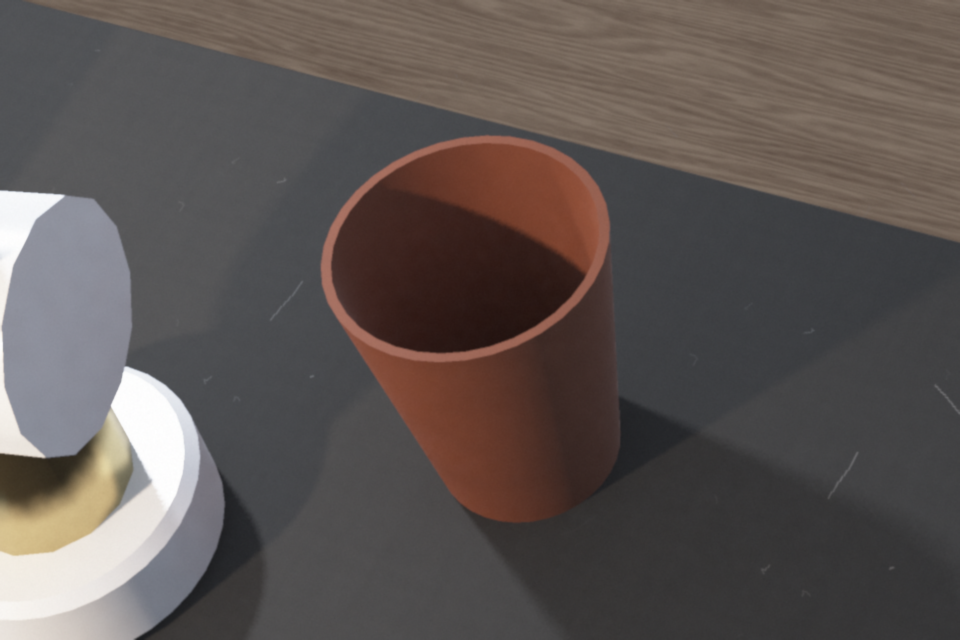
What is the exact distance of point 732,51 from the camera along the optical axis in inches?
83.09

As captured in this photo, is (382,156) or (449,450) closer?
(449,450)

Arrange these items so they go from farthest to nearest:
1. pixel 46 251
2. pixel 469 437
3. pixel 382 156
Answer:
pixel 382 156 > pixel 469 437 > pixel 46 251

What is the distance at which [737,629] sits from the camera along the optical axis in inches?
26.45

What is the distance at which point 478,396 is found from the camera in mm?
644

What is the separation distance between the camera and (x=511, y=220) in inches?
27.47

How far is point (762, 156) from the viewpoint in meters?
2.020

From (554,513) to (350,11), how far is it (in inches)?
62.91

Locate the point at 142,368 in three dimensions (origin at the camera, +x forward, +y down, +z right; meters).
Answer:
(0.786, 0.017, -0.118)

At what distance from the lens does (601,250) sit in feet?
2.104

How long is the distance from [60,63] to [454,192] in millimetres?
268

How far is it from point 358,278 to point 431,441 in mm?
54

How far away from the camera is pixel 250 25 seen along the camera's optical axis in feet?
7.461

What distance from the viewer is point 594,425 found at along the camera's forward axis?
68.6cm

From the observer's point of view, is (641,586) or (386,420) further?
(386,420)

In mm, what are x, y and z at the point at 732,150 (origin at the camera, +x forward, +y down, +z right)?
(2032, -154, 229)

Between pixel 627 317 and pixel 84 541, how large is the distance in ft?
0.639
